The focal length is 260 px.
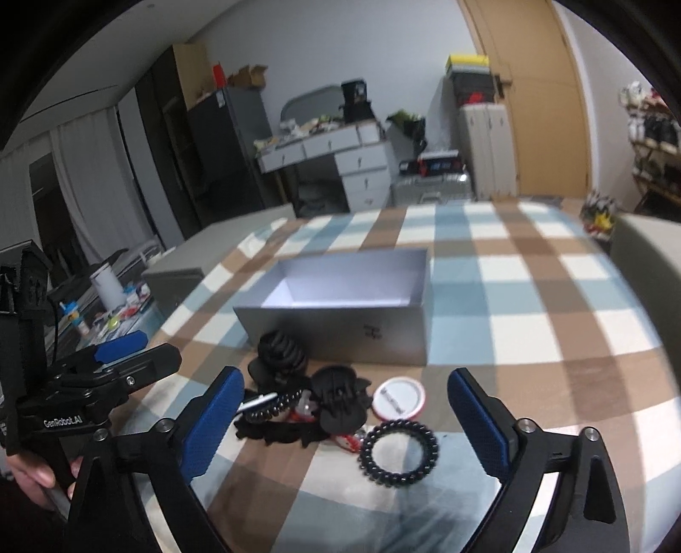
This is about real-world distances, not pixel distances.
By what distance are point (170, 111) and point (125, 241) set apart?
5.426ft

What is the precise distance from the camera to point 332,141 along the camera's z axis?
150.6cm

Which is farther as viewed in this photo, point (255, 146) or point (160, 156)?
point (160, 156)

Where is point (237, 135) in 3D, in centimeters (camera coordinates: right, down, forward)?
(-84.2, -122.1, 160.6)

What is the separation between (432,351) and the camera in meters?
0.221

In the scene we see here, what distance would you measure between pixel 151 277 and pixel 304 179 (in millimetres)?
1835

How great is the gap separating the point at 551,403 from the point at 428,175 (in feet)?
4.604

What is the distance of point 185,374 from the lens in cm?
27.3

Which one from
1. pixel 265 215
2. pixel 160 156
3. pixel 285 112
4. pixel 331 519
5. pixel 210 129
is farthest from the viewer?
pixel 160 156

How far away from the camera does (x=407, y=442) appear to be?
15.7 cm

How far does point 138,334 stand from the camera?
18.5 centimetres

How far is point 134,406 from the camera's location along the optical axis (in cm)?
23.4

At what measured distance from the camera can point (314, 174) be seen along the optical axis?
2.109 m

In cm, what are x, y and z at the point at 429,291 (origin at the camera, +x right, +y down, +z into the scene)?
(7.1, -0.3, 22.0)

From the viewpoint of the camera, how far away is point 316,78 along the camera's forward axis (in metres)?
1.604

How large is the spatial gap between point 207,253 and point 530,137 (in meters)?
2.266

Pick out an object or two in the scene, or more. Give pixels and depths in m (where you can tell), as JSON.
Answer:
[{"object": "black beaded bracelet", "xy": [273, 406]}, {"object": "black coiled hair tie", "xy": [399, 452]}, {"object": "open grey box", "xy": [341, 328], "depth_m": 0.211}, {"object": "black scrunchie", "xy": [282, 351], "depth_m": 0.215}, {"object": "round white badge", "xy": [399, 399], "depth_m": 0.186}]

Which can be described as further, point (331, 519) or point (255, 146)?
point (255, 146)
